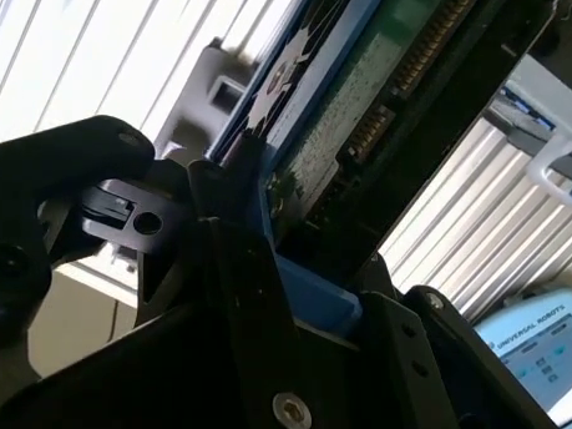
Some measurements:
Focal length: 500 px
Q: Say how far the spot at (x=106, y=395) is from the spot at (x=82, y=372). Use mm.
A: 5 mm.
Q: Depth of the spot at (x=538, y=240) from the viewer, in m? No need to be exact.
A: 0.52 m.
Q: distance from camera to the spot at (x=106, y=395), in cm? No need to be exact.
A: 6 cm.
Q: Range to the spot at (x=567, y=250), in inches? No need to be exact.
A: 21 in.
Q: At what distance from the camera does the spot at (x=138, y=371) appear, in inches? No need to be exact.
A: 3 in.
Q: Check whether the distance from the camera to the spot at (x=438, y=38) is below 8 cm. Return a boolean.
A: False
